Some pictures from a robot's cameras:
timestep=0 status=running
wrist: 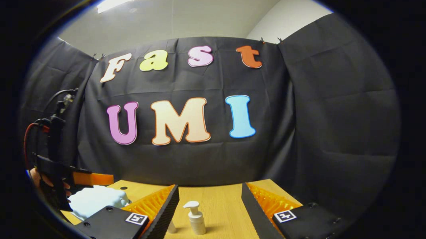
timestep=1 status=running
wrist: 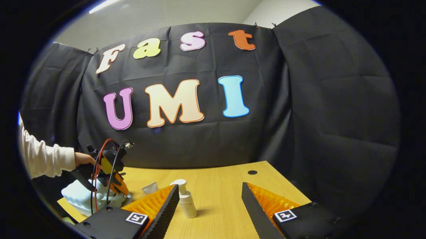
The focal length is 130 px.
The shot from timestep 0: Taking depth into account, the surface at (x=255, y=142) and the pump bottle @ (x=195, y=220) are 62.8 cm apart.
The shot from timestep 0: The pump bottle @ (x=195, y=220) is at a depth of 26.3 cm.
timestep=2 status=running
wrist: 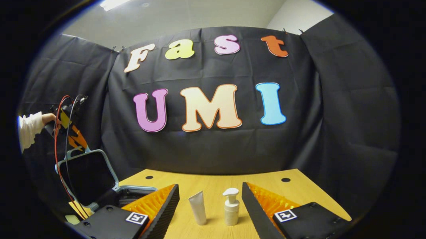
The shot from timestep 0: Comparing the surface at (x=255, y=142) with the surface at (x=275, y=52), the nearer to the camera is the surface at (x=255, y=142).
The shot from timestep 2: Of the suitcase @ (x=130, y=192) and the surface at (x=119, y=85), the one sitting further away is the surface at (x=119, y=85).
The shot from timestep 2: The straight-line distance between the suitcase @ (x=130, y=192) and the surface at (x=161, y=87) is 78.1 cm.
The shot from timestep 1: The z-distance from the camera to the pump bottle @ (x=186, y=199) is 30.4 cm.
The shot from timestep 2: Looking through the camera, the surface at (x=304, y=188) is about 42.6 cm away.
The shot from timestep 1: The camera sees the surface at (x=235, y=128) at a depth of 78.9 cm.
